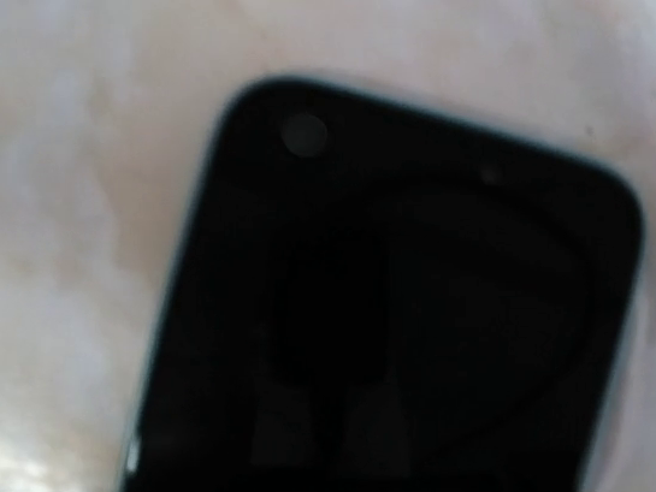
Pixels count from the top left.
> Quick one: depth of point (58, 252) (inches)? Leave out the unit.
4
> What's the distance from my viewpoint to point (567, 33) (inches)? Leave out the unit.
4
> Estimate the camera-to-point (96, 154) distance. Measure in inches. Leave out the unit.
4
